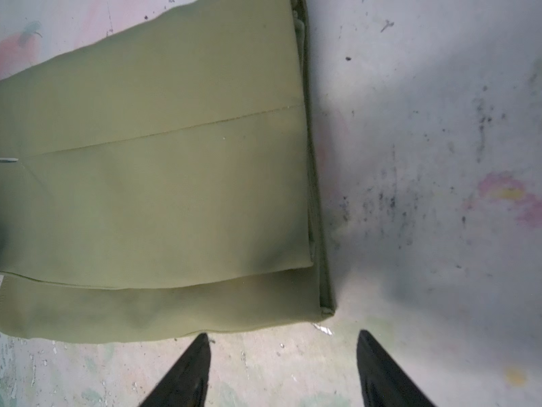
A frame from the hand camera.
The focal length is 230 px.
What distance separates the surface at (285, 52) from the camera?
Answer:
0.124 m
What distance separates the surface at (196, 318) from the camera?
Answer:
0.153 m
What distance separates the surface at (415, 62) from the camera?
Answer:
0.106 m
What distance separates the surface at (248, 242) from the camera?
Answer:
0.136 m
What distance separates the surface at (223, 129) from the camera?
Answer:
0.135 m
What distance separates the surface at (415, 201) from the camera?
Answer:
0.106 m
